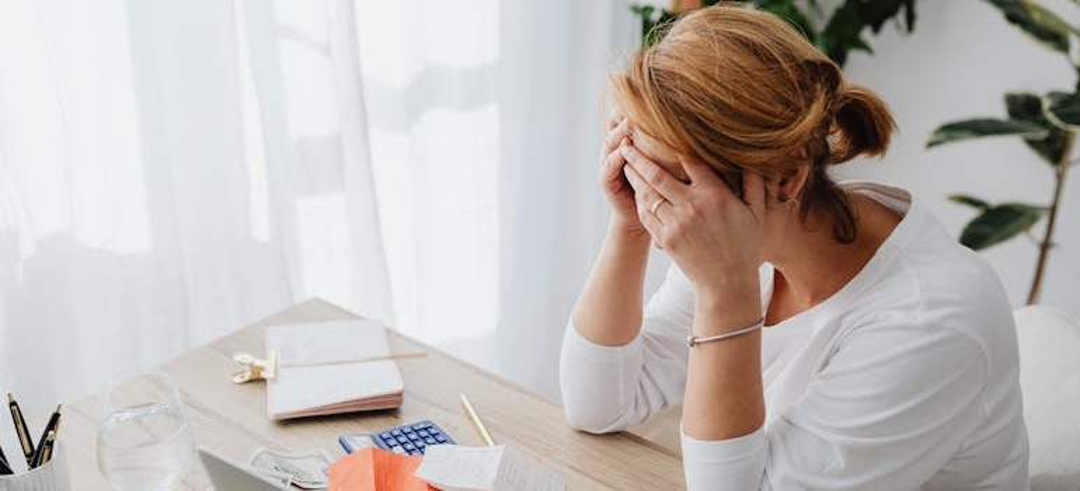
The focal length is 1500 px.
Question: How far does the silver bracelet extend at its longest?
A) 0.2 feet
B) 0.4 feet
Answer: A)

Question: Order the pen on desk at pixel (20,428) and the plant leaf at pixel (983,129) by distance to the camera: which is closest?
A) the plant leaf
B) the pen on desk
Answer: B)

